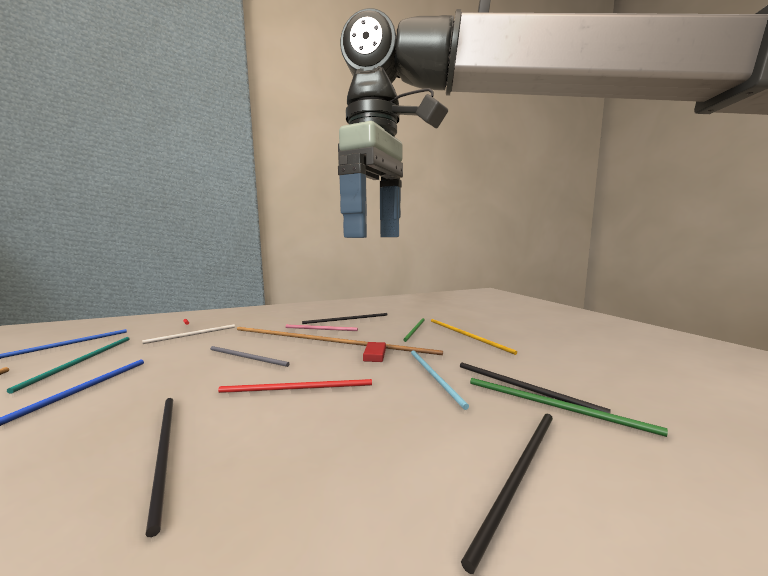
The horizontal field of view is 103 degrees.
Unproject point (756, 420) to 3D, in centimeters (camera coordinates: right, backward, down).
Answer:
(34.4, -28.5, 12.2)

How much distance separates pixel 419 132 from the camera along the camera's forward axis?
154.6 cm

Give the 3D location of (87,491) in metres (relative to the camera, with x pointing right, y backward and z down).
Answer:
(-0.203, -0.211, 0.139)

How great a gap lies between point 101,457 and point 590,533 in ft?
1.146

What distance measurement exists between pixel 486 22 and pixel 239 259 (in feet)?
3.938

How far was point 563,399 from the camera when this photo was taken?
1.038ft

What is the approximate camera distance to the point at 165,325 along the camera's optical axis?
0.612 meters

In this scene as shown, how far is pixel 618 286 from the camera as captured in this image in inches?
77.16

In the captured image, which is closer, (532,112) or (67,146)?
(67,146)

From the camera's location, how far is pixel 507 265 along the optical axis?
6.101ft

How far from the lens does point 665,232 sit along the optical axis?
5.604ft

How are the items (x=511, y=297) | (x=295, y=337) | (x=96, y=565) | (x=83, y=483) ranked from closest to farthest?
(x=96, y=565) → (x=83, y=483) → (x=295, y=337) → (x=511, y=297)

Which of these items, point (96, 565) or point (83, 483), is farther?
point (83, 483)

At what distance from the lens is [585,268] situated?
2.087 meters

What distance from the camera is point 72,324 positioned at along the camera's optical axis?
2.052ft

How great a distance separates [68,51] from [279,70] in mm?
677

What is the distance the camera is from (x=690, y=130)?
5.185 feet

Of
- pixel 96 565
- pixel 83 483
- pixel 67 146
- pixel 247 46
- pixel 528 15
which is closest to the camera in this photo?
pixel 96 565

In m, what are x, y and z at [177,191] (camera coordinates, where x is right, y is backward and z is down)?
(-0.789, -1.178, -0.369)

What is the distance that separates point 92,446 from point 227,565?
18.7 cm

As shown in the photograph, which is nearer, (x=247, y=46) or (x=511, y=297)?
(x=511, y=297)

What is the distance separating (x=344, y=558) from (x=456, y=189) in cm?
169.6

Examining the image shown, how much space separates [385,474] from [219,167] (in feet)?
4.363
